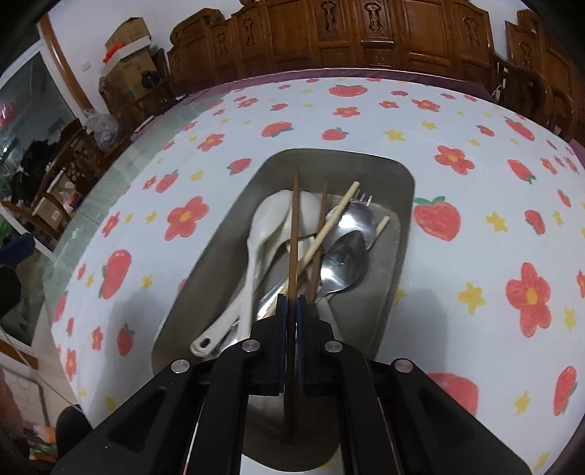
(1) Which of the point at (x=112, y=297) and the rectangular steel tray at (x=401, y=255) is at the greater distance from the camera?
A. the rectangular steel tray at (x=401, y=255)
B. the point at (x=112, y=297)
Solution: B.
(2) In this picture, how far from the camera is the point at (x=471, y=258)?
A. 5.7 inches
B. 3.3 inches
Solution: A.
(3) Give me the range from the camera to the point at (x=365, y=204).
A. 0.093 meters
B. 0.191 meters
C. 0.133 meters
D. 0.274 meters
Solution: B.
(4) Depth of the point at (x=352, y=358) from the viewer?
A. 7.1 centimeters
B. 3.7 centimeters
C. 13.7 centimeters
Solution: A.
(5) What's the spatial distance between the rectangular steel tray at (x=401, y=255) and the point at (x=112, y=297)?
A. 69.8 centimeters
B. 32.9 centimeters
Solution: B.
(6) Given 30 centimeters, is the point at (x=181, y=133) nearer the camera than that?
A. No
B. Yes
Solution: A.
